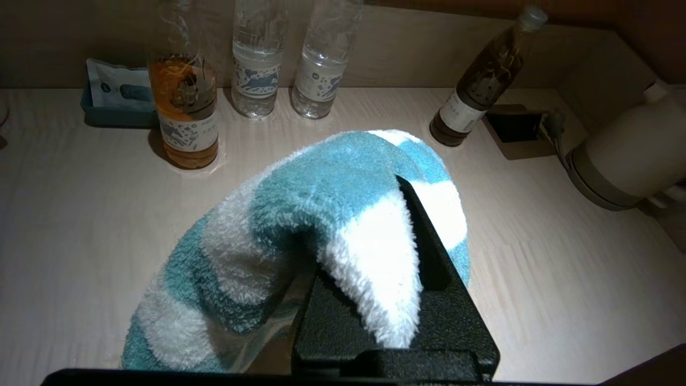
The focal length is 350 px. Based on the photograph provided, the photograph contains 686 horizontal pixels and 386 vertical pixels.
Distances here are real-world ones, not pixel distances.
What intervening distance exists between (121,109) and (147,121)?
0.102 feet

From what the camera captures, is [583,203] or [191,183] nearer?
[191,183]

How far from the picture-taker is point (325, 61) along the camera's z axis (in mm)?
453

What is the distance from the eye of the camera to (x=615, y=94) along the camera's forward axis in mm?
679

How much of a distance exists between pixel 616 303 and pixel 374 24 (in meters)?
0.546

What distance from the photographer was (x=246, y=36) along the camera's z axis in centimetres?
40.2

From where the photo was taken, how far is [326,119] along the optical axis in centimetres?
54.7

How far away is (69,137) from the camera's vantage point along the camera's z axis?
0.419 m

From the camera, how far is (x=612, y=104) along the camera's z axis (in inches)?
26.93

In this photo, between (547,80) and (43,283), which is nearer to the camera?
(43,283)

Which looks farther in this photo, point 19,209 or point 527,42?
point 527,42

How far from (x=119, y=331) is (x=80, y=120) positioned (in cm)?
27.5

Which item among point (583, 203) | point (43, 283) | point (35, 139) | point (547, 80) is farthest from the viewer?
point (547, 80)

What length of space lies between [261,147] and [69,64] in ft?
0.821

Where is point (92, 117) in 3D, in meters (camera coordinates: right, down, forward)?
(-0.309, -0.099, 0.423)

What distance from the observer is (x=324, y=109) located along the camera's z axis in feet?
1.737

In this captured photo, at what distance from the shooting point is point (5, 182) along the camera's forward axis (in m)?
0.374

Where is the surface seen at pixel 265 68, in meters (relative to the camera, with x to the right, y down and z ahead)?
(-0.100, -0.164, 0.440)

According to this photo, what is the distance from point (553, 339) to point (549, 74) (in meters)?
0.554

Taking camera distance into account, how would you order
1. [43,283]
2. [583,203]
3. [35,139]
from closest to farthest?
[43,283] → [35,139] → [583,203]

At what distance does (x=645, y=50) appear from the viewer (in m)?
0.635

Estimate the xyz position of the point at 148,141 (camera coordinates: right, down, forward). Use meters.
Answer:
(-0.251, -0.073, 0.445)

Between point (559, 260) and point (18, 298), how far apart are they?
66.5 centimetres
